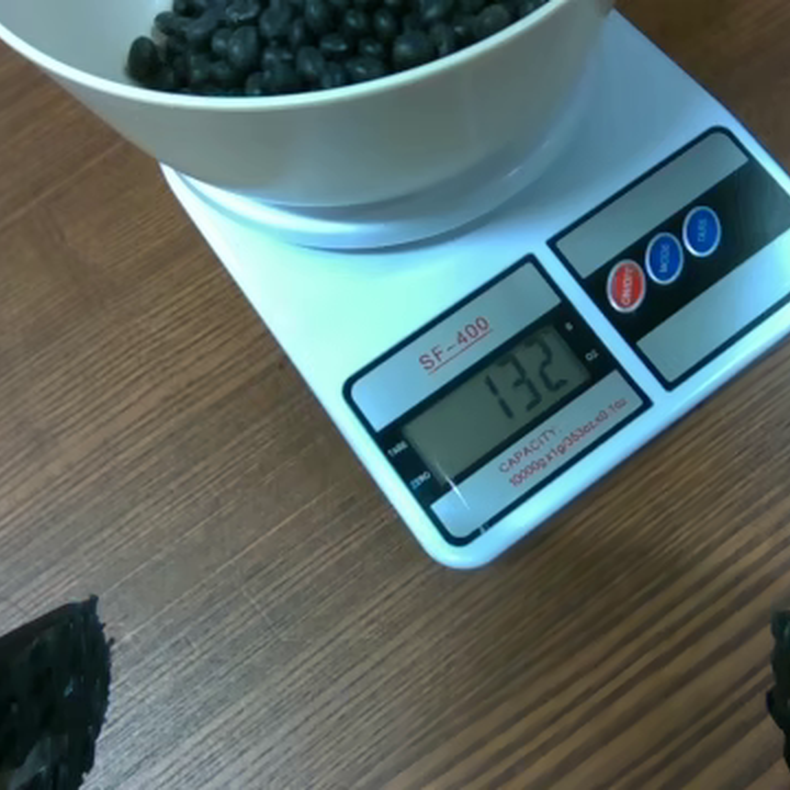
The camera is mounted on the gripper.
[request] Relative to the gripper, how far over to the left or right is the bowl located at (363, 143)?
[reply] Left 1.9 centimeters.
[request] In this wrist-cam shot, is the display on the left or the right side of the fingers?
[reply] Right.
[request] Teleop check — nudging the hand 26 centimeters forward, would it still be short of the display? True or false?
[reply] False.
